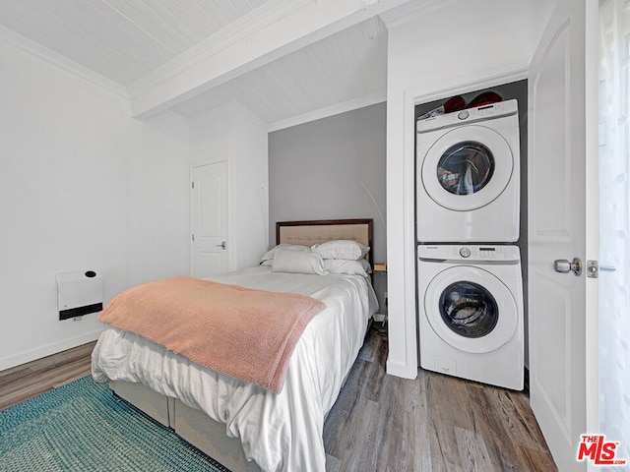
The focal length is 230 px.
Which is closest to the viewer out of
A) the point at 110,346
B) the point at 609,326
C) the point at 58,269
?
the point at 609,326

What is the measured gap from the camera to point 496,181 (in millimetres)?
1532

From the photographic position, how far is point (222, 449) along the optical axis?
1012mm

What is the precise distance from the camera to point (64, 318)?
7.08 feet

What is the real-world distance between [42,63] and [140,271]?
7.04 feet

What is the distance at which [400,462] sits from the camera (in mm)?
1066

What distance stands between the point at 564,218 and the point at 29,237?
12.1ft

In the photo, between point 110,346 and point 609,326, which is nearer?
point 609,326

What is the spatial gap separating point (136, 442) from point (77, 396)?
0.75 metres

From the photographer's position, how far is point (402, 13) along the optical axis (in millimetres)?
1671

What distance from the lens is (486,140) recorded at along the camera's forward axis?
1.54 metres

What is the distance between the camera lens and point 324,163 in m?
3.00

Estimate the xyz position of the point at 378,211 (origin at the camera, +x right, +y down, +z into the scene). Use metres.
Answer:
(0.74, -0.28, 2.67)

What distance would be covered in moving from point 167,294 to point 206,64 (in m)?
1.99

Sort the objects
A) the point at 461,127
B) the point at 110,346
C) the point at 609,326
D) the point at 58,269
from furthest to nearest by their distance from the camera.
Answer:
the point at 58,269 → the point at 461,127 → the point at 110,346 → the point at 609,326

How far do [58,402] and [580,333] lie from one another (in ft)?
9.08

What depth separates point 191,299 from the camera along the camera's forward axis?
1240 millimetres

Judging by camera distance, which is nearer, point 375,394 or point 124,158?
point 375,394

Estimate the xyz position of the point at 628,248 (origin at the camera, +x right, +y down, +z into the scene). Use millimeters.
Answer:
(1240, 49, 909)

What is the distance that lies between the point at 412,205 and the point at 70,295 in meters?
3.20

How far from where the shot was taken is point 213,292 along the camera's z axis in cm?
136

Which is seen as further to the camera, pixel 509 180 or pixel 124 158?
pixel 124 158

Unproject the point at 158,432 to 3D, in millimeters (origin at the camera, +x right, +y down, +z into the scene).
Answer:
(-842, 1060, 1240)
